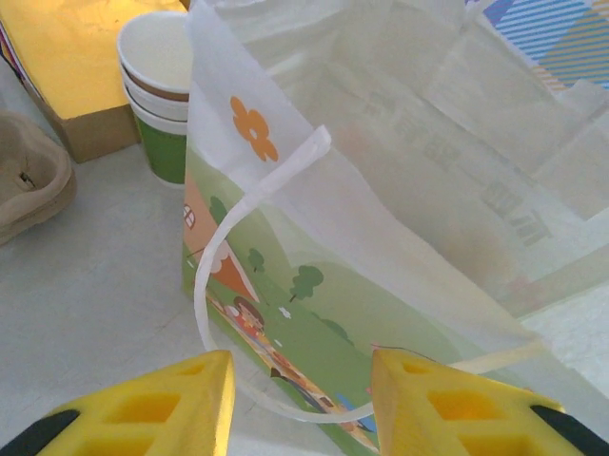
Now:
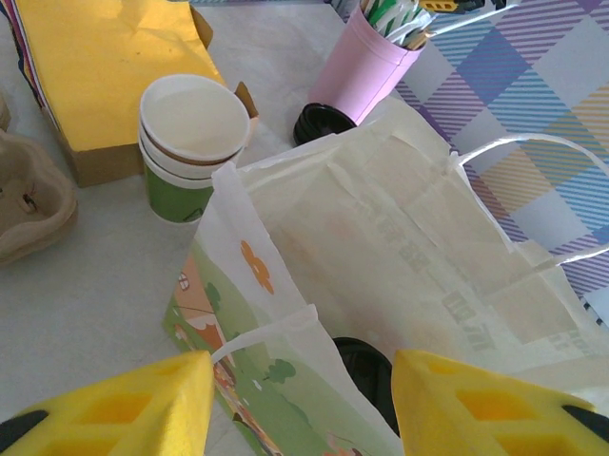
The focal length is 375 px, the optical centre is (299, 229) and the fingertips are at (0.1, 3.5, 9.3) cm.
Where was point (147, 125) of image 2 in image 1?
[127, 64]
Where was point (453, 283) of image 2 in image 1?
[490, 171]
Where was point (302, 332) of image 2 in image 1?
[316, 188]
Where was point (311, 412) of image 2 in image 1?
[349, 323]
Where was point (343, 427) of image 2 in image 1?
[389, 330]
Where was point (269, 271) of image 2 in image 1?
[267, 119]
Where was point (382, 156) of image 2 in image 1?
[387, 35]
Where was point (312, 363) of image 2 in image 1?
[338, 247]
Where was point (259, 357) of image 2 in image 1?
[280, 272]
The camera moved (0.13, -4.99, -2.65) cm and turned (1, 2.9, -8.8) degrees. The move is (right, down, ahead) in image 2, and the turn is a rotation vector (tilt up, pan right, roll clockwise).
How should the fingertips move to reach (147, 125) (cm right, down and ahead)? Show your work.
In image 1: (127, 64)
Lens distortion: small
With the camera's turn undone = (127, 64) rotated by (-1, -2.9, 8.8) degrees = (133, 42)
Shift in y = 42 - 125 = -83 px
Pixels from centre = 42 - 229 = -187 px
Depth = (focal length × move down - pixels from centre × move ahead) / shift = (375 × (-4.99) - (-187) × (-2.65)) / (-83) = (-1871.25 - 495.55) / (-83) = -2366.8 / (-83) = 28.5 cm
Right of the camera = (x - centre x) × depth / focal length = (147 - 299) × 28.5 / 375 = -11.6 cm
Down from the camera = (y - centre y) × depth / focal length = (125 - 229) × 28.5 / 375 = -7.9 cm
From the fingertips = (right, down, depth) - fingertips = (-11.6, -7.9, 28.5) - (0.1, 3.5, 9.3) = (-11.7, -11.4, 19.2) cm
Would closing now pinch that exact spot? no
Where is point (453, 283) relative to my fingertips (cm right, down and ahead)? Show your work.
In image 1: (490, 171)
Lens distortion: small
With the camera's turn undone = (490, 171) rotated by (-1, -2.9, 8.8) degrees = (472, 207)
Shift in y = 207 - 283 = -76 px
Pixels from centre = 207 - 229 = -22 px
Depth = (focal length × move down - pixels from centre × move ahead) / shift = (375 × (-4.99) - (-22) × (-2.65)) / (-76) = (-1871.25 - 58.3) / (-76) = -1929.55 / (-76) = 25.4 cm
Right of the camera = (x - centre x) × depth / focal length = (453 - 299) × 25.4 / 375 = 10.4 cm
Down from the camera = (y - centre y) × depth / focal length = (283 - 229) × 25.4 / 375 = 3.7 cm
From the fingertips = (right, down, depth) - fingertips = (10.4, 3.7, 25.4) - (0.1, 3.5, 9.3) = (10.3, 0.2, 16.1) cm
Would closing now pinch that exact spot? no
